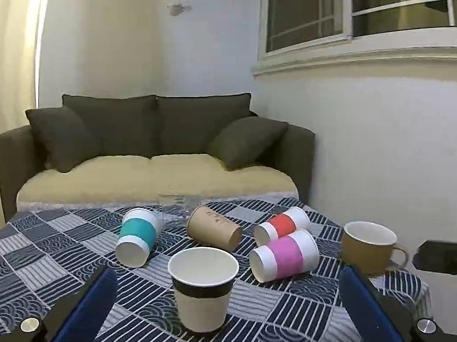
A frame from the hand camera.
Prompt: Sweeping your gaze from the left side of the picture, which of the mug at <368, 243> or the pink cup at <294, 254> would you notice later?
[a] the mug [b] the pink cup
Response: [a]

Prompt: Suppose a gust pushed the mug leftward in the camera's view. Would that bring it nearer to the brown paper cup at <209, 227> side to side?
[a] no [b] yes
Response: [b]

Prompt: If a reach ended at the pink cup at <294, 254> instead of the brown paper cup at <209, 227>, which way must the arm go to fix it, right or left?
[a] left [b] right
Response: [a]

